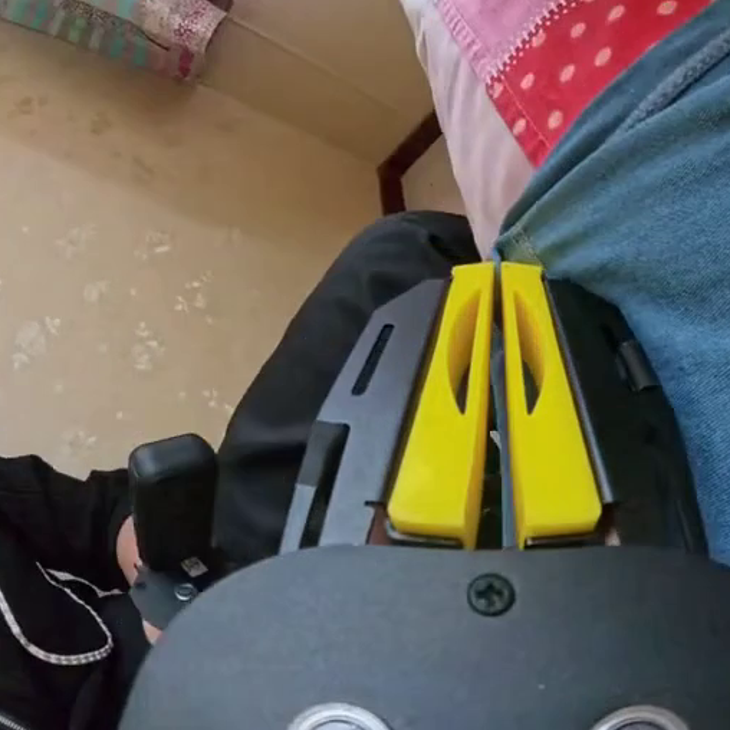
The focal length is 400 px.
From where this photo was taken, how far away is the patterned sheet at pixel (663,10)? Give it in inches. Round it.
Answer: around 3 in
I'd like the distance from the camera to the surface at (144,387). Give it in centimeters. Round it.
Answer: around 79 cm
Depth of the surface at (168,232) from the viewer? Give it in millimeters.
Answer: around 930 mm
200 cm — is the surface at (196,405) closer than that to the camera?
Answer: yes
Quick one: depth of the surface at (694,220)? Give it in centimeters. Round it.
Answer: around 7 cm
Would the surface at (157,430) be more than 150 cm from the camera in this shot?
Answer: no
